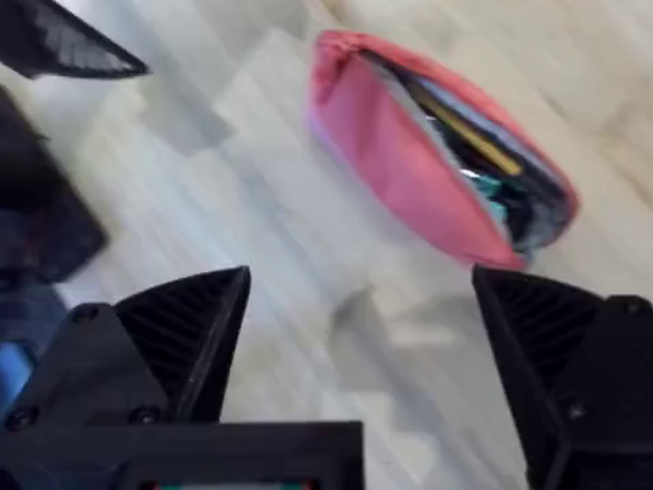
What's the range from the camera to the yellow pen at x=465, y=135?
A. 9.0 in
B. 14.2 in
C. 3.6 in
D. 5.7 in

B.

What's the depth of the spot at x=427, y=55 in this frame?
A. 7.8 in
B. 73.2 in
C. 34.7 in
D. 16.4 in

D.

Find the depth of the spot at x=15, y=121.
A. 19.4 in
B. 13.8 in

A.

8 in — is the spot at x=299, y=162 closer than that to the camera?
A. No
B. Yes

A.

